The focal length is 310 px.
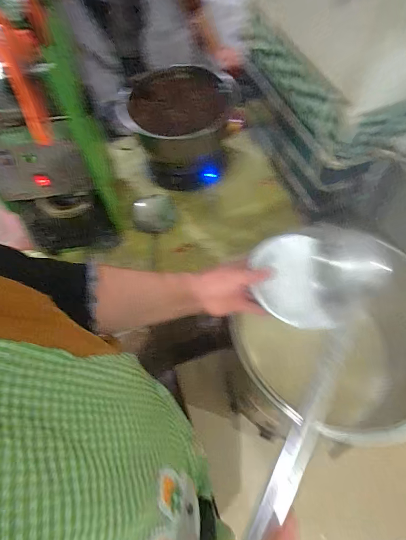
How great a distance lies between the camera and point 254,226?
834 mm

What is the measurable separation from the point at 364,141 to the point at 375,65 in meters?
0.151

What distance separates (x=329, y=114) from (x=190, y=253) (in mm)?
430

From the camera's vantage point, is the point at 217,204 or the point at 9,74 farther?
the point at 217,204

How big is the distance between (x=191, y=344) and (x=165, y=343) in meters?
0.083

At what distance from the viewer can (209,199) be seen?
2.941 feet

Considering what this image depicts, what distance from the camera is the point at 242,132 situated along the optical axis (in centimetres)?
99.6

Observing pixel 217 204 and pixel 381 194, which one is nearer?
pixel 381 194

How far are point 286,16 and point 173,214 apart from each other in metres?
0.520

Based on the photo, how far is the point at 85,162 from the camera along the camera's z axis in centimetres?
59.5

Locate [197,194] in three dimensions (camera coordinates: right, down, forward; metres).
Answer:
(-0.014, -0.214, 0.895)

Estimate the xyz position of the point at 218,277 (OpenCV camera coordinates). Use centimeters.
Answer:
(2.3, 1.2, 46.8)

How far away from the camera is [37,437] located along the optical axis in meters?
0.195

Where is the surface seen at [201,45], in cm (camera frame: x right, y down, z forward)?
(-0.7, -116.9, 163.2)

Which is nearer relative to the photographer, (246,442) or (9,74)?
(9,74)

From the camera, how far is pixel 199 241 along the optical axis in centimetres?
82.1

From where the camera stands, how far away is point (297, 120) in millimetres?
743

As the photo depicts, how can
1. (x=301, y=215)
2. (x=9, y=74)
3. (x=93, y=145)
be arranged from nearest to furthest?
(x=9, y=74)
(x=93, y=145)
(x=301, y=215)

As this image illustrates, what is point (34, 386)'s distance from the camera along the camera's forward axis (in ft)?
0.702

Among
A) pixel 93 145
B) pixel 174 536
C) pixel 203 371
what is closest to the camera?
pixel 174 536

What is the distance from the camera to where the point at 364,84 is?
1.684 feet

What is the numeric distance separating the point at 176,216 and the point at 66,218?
0.883 ft

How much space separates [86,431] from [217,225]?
26.45 inches
